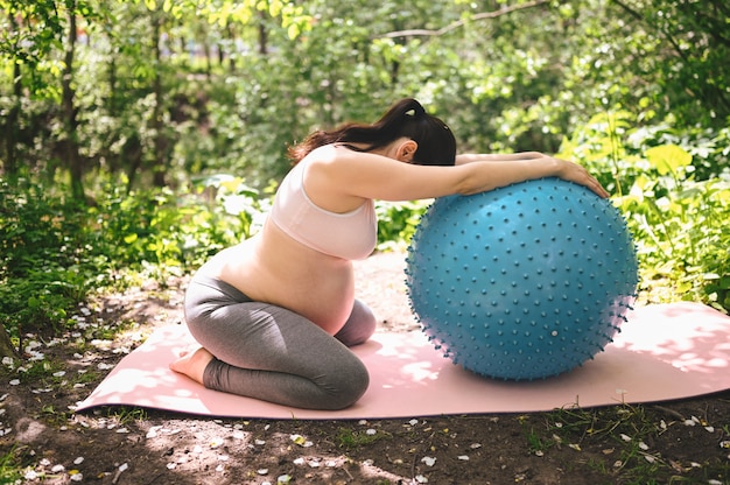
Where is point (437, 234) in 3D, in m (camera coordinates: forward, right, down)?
(3.35, 0.33, -0.03)

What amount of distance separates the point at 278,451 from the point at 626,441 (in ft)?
4.63

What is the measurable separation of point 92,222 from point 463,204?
431 centimetres

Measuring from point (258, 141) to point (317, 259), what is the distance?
25.2 ft

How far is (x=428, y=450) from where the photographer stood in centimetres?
304

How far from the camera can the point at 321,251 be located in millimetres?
3416

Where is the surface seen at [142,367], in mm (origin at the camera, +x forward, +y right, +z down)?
(3826, -1131, 638)

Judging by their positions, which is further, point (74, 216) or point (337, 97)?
point (337, 97)

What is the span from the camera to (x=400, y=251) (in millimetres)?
6320

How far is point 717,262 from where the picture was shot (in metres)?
4.50

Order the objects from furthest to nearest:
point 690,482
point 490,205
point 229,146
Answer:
point 229,146 → point 490,205 → point 690,482

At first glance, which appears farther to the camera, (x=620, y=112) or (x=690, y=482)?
(x=620, y=112)

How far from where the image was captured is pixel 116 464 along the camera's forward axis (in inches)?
115

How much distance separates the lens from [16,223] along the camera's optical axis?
5715 mm

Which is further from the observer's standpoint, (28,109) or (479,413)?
(28,109)

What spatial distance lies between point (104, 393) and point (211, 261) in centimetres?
81

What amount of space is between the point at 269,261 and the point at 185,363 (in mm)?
703

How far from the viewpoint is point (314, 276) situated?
3.48m

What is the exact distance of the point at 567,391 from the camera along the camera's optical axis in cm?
344

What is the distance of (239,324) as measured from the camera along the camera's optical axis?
3.45 metres

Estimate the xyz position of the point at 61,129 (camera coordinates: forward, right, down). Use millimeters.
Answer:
(9773, -3950, -1463)

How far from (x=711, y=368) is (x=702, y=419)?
51 centimetres

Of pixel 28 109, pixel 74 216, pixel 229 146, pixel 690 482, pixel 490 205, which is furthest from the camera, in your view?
pixel 229 146
